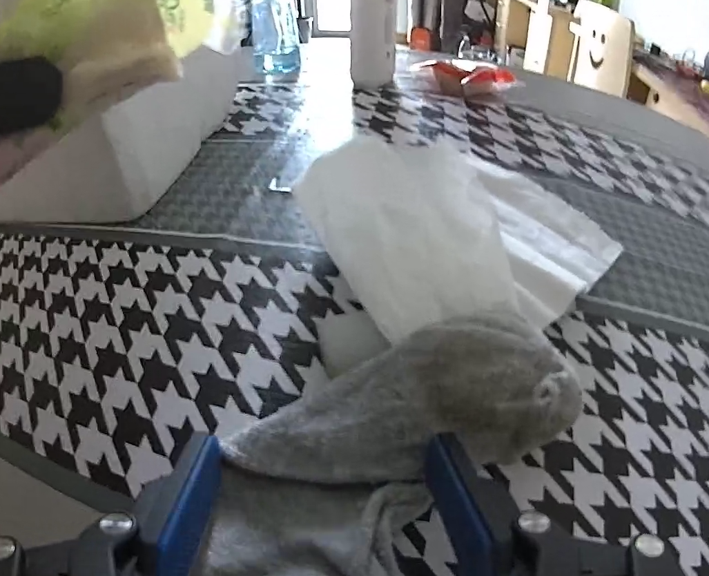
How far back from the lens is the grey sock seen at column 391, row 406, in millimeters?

119 mm.

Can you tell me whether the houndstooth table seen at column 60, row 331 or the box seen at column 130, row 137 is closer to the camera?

The houndstooth table.

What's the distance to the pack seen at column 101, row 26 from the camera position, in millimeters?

76 mm.

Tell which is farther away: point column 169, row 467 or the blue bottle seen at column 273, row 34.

The blue bottle seen at column 273, row 34.

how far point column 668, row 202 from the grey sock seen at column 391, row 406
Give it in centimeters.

28.6 cm.

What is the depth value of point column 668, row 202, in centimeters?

25.3 cm.

